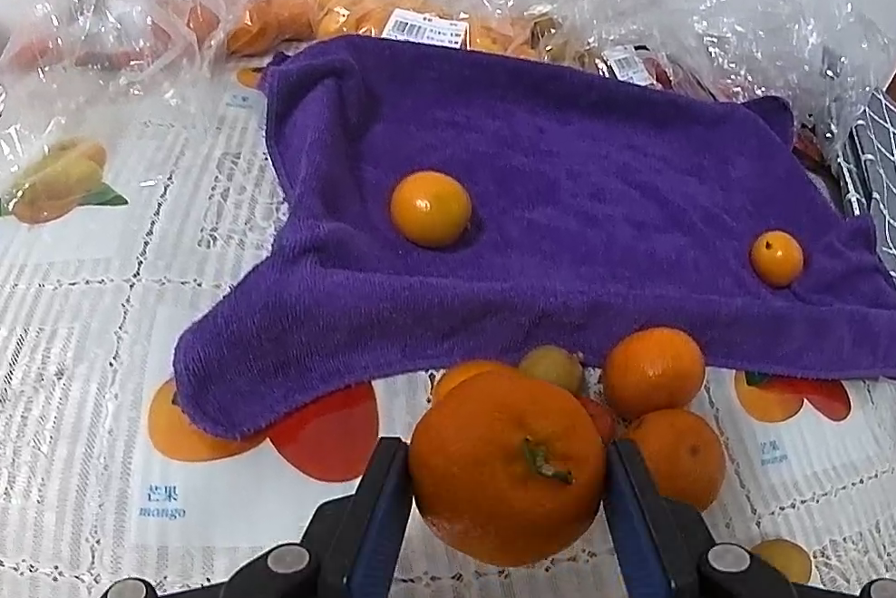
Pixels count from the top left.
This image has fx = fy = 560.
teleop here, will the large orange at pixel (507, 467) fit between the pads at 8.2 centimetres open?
Yep.
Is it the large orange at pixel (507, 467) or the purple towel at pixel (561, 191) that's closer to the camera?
large orange
